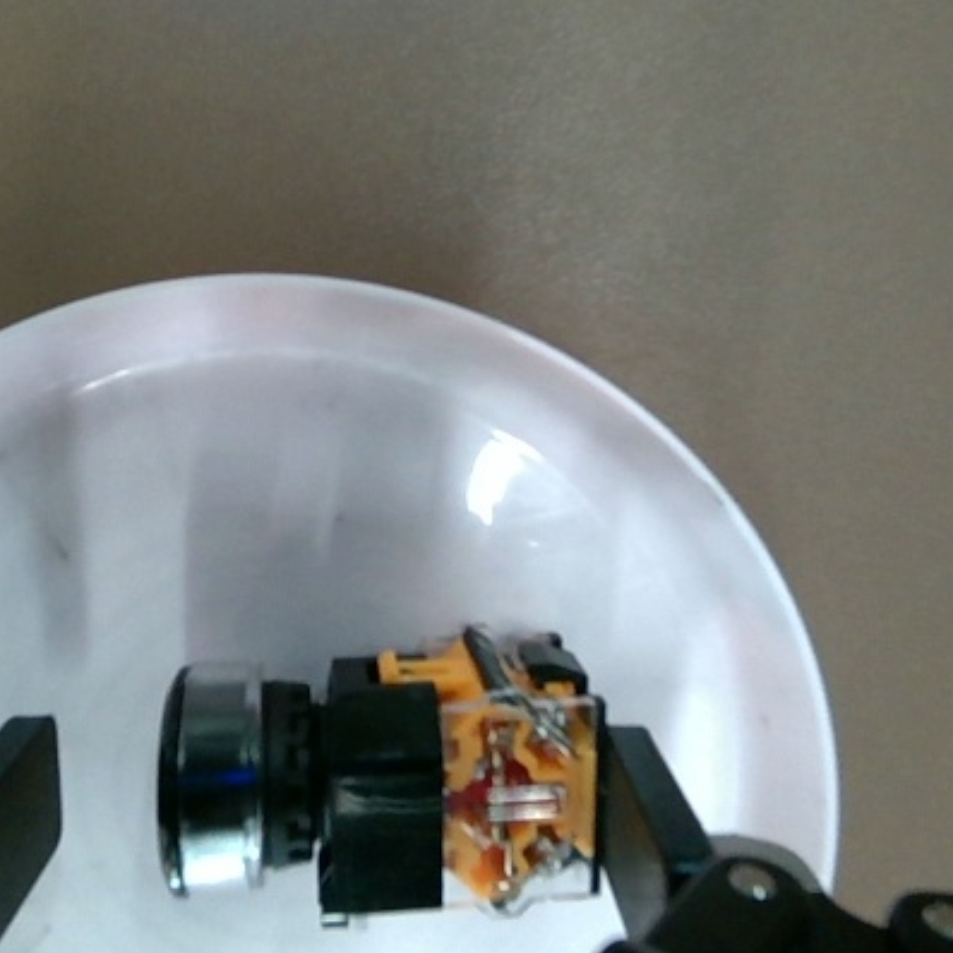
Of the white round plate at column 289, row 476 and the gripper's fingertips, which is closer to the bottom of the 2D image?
the gripper's fingertips
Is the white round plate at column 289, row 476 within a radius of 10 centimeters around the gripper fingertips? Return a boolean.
true
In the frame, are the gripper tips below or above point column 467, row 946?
above
